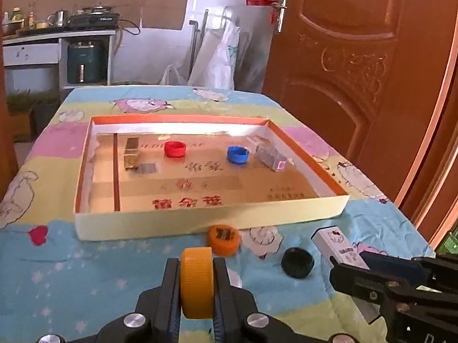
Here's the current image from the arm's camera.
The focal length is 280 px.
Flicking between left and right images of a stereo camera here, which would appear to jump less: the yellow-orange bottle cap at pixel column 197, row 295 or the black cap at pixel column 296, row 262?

The black cap.

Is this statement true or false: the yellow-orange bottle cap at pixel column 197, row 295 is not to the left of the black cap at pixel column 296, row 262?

False.

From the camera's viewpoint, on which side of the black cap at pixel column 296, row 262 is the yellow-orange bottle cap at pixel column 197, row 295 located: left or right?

Left.

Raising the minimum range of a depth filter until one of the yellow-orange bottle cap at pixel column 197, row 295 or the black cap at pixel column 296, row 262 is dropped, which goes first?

The yellow-orange bottle cap.

